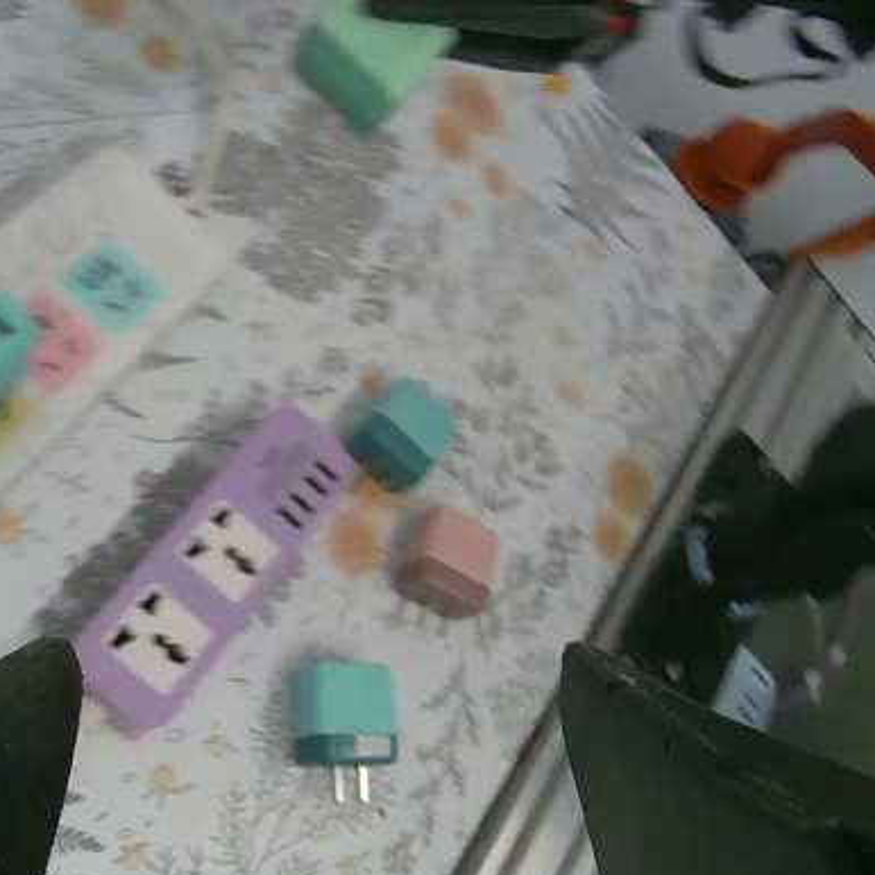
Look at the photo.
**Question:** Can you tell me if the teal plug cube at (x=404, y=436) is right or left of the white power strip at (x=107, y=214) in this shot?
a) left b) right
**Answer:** b

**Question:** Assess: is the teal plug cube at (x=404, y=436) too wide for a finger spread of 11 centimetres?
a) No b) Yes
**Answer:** a

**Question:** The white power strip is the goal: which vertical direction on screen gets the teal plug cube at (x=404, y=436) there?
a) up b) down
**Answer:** a

